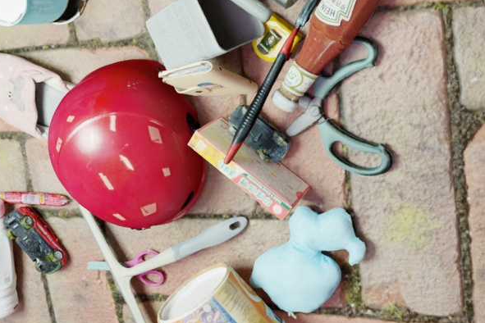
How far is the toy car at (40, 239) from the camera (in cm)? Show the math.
Edges: (11, 210), (61, 268)
Real span across the line of sight ≈ 12.1 cm
Span in the image = √((61 - 11)² + (268 - 210)²) = 77 px
Focal length ≈ 750 px
Depth = focal length × real span / span in the image = 750 × 12.1 / 77 = 117.9 cm
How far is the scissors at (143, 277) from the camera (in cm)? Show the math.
Edges: (89, 261), (165, 281)
Real span across the line of sight ≈ 11.9 cm
Span in the image = √((165 - 89)² + (281 - 261)²) = 79 px
Depth = focal length × real span / span in the image = 750 × 11.9 / 79 = 113.0 cm
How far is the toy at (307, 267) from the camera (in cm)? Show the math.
Edges: (348, 212), (271, 301)
Real span across the line of sight ≈ 15.5 cm
Span in the image = √((348 - 271)² + (301 - 212)²) = 118 px
Depth = focal length × real span / span in the image = 750 × 15.5 / 118 = 98.5 cm
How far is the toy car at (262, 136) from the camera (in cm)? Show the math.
Edges: (230, 113), (285, 155)
Real span across the line of sight ≈ 9.1 cm
Span in the image = √((285 - 230)² + (155 - 113)²) = 69 px
Depth = focal length × real span / span in the image = 750 × 9.1 / 69 = 98.9 cm
